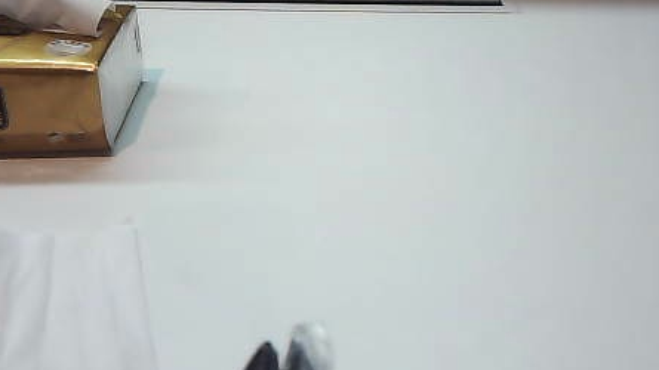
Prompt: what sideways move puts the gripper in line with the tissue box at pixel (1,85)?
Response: 19.1 centimeters to the left.

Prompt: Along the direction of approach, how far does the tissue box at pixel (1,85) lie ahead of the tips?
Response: 25.9 centimeters.

